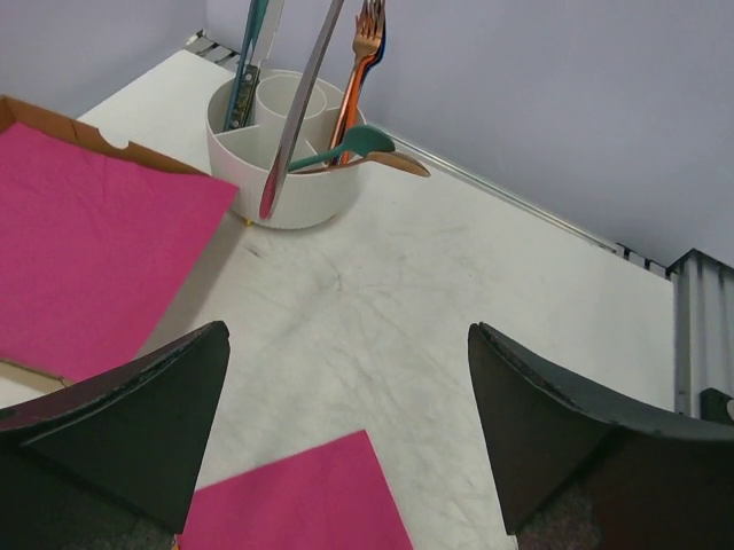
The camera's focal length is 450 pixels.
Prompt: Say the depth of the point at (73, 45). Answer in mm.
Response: 470mm

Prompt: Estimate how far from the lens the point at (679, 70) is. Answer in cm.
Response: 45.8cm

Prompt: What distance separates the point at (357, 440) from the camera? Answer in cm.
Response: 36.6cm

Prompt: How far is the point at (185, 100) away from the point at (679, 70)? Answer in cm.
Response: 54.6cm

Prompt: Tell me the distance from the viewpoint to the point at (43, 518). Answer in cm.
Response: 6.7cm

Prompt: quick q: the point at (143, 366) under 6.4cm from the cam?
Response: no

